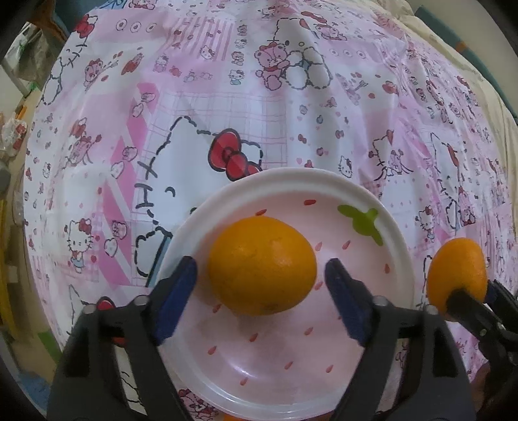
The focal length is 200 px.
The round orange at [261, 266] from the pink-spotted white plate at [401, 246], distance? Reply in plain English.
Just about 12.9 cm.
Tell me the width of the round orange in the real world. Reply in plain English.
5.8 cm
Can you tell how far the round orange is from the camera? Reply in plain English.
Roughly 8.9 cm.
